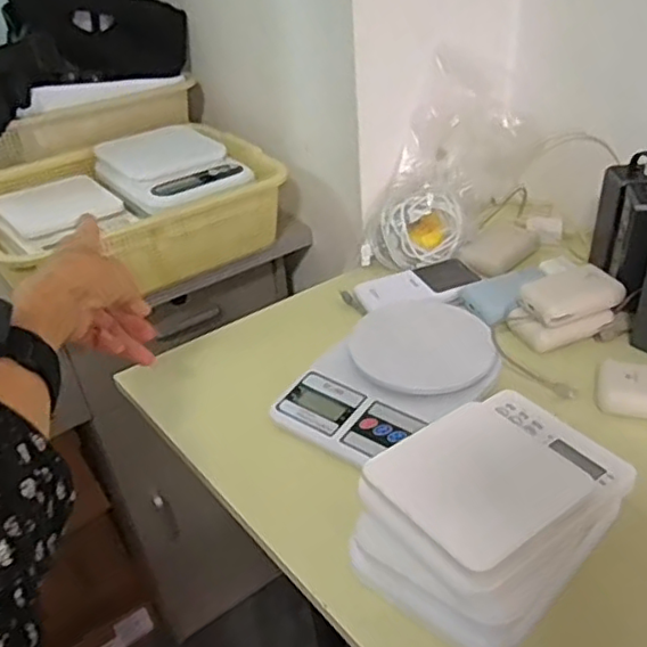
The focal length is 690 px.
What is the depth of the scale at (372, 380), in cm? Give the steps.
Opposite edges: (288, 431), (482, 320)
Real size ≈ 21.0 cm
Size in the image = √((482 - 288)² + (431 - 320)²) = 224 px
Distance = focal length · real size / size in the image = 690 · 21.0 / 224 = 64.7 cm
